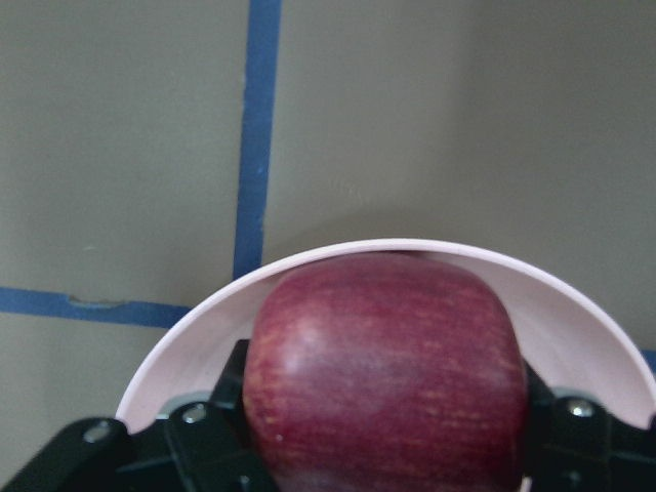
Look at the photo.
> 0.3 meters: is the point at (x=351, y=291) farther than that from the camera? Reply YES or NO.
NO
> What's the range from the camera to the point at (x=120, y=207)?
0.16 meters from the camera.
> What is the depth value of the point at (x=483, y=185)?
0.16 meters.
